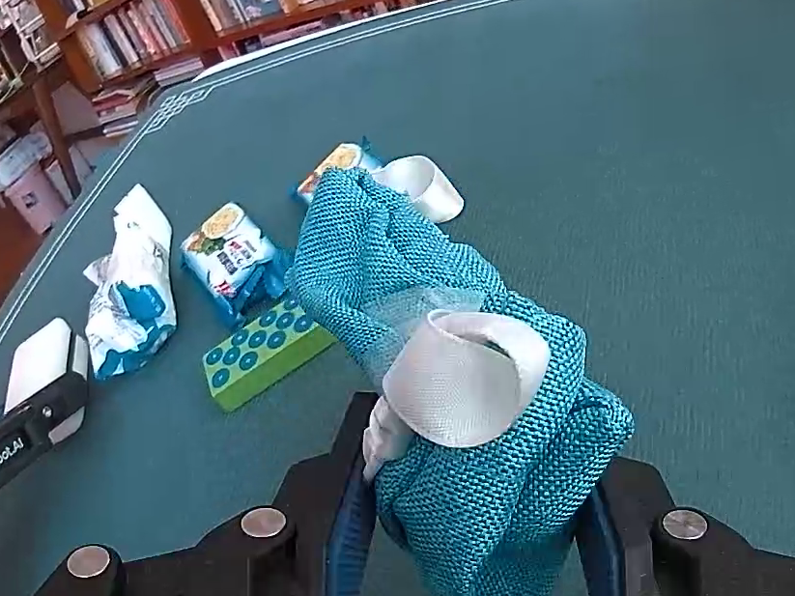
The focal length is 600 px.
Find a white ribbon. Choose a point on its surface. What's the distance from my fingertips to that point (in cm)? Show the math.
Where the fingertips would meet: pixel (474, 418), depth ≈ 12.9 cm
White ribbon: pixel (460, 383), depth ≈ 8.5 cm
Forward = object depth − fingertip depth = 8.5 − 12.9 = -4.4 cm
Right of the fingertips ≈ -0.2 cm
Down from the fingertips ≈ -1.8 cm
Distance = √(forward² + right² + down²) = √((-4.4)² + (-0.2)² + (-1.8)²) = 4.8 cm
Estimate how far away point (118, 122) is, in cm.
192.1
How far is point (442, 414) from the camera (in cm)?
8.5
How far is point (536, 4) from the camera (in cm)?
44.5
